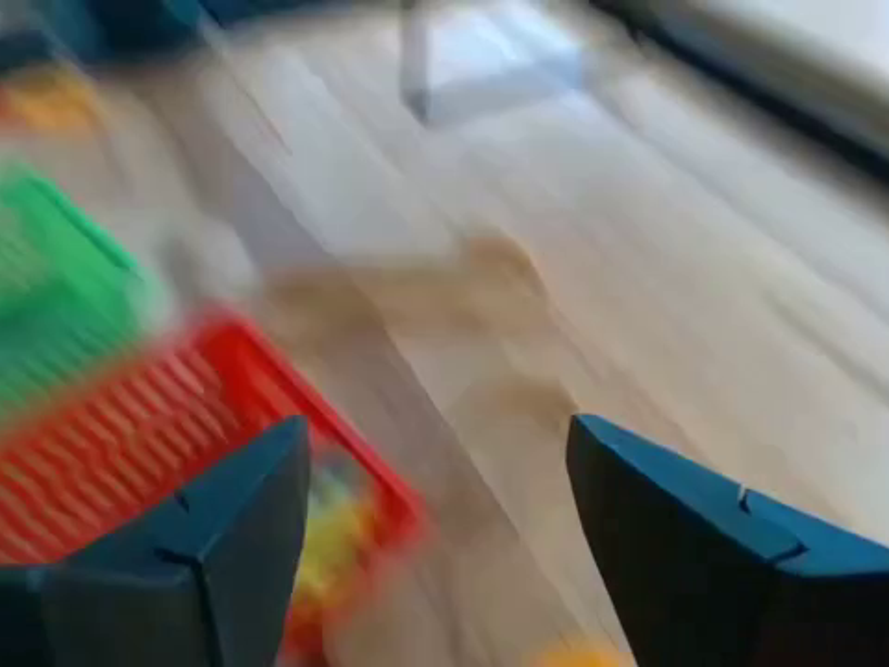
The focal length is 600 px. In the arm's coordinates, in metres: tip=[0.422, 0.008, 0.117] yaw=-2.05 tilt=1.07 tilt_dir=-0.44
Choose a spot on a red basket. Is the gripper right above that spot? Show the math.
Red basket: at (132, 434)
Where the gripper would land: (449, 626)
Gap right in the image ≈ -0.115 m
Gap up in the image ≈ 0.059 m
Image right, in the arm's axes = (cos(yaw), sin(yaw)) = (cos(-2.05), sin(-2.05)) = (-0.461, -0.887)
Image up, in the arm's axes = (-sin(yaw), cos(yaw)) = (0.887, -0.461)
Move = gap right * image right + gap up * image up = -0.115 * (-0.461, -0.887) + 0.059 * (0.887, -0.461) = (0.105, 0.075) m
Goal = tip + move = (0.422, 0.008) + (0.105, 0.075) = (0.527, 0.083) m
Length of the move = sqrt(0.105^2 + 0.075^2) = 0.129 m
Lined up (within 0.02 m)? 0.129 >= 0.02, so no
